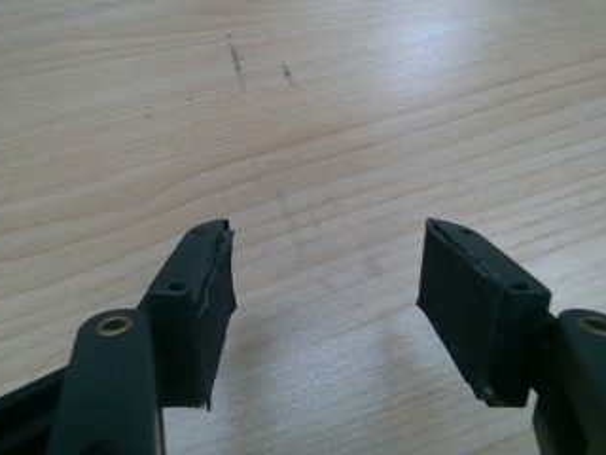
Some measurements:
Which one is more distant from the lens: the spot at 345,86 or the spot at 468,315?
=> the spot at 345,86
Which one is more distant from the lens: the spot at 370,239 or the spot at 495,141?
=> the spot at 495,141
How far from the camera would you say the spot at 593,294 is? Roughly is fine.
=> about 13 cm
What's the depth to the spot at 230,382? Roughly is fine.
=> about 12 cm
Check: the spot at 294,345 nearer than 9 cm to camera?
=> no
